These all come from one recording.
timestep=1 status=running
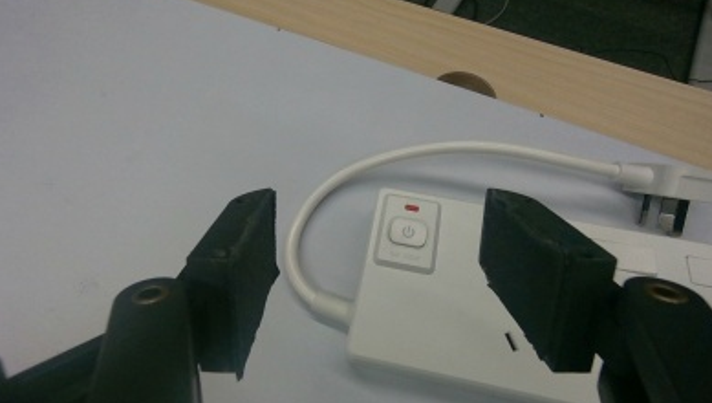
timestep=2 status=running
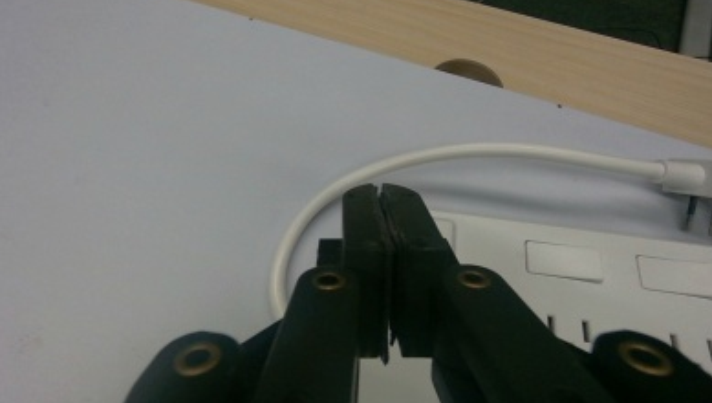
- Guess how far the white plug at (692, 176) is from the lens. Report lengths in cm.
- Roughly 17.8 centimeters from the viewpoint.
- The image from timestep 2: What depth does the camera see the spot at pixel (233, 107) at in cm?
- Close to 23.1 centimeters.
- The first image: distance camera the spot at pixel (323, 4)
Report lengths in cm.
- 35.6 centimeters or so.
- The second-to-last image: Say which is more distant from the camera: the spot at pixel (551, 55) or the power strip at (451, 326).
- That would be the spot at pixel (551, 55).
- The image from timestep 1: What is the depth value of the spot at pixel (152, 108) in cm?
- I'd estimate 26.7 centimeters.
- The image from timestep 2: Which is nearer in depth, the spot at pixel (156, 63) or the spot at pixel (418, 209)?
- The spot at pixel (418, 209) is closer to the camera.
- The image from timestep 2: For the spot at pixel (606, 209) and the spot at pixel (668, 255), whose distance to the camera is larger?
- The spot at pixel (606, 209) is further away.
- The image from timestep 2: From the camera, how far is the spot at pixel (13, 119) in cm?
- About 22.6 centimeters from the camera.
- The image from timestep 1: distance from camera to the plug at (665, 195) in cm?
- Looks like 20.5 centimeters.
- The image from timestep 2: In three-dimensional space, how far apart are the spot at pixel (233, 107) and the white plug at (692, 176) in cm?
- They're about 23.1 centimeters apart.
